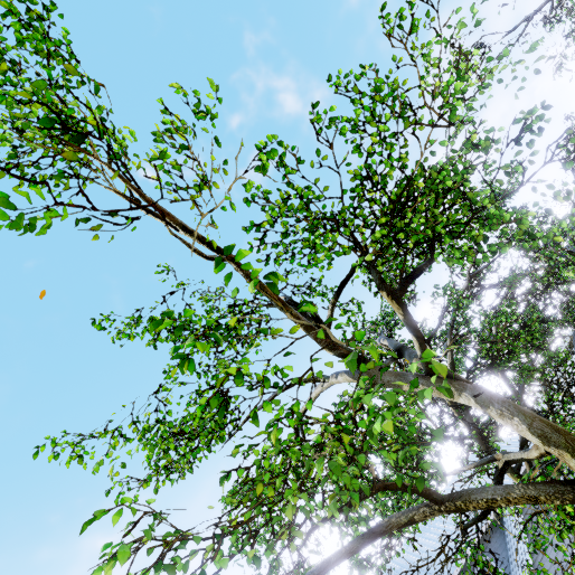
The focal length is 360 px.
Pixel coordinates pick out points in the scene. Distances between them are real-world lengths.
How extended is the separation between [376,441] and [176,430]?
195 inches

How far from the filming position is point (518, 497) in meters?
4.99

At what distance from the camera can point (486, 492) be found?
5241mm

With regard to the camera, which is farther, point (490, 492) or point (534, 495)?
point (490, 492)

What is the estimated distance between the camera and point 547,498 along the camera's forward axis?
4.80m

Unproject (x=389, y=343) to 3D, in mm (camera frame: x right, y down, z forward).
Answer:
(2388, 1291, 8287)

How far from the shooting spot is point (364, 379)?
10.3ft

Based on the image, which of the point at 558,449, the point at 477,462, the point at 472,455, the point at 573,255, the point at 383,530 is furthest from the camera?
the point at 472,455

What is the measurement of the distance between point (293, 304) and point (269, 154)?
466 cm

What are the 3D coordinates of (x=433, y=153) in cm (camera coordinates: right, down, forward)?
(221, -203, 526)

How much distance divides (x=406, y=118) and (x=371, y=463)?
495cm

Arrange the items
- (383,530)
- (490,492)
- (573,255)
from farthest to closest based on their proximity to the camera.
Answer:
(573,255)
(383,530)
(490,492)

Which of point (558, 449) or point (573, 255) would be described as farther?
point (573, 255)

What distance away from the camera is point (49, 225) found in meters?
2.71

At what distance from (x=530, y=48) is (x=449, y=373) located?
207 inches

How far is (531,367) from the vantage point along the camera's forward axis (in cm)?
1527

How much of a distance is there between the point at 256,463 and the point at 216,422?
3.65m

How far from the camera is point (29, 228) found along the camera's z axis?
286 cm

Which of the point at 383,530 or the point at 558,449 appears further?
the point at 383,530

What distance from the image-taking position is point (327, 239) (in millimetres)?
5358

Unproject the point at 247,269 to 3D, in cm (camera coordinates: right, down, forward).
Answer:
(-27, -13, 250)

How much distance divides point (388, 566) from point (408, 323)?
2808cm

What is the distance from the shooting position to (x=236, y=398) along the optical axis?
9.15 metres
